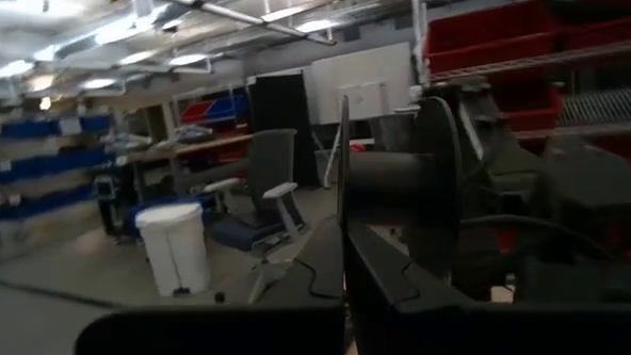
The spool at (401, 178) lies at a distance from the point at (226, 216) of about 253 cm.
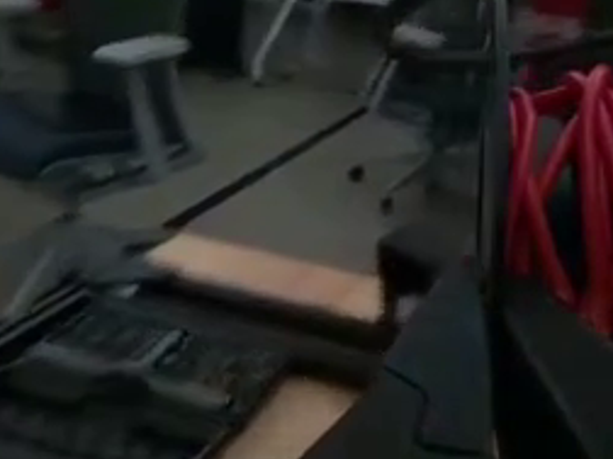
The point at (300, 25) lies at a distance from the point at (232, 76) of about 55 cm.
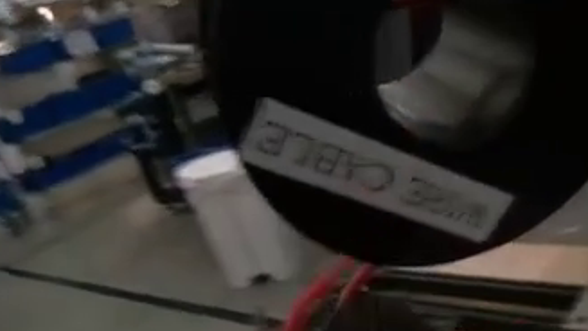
The point at (531, 312) lies at a distance from the point at (382, 328) of about 52 cm.
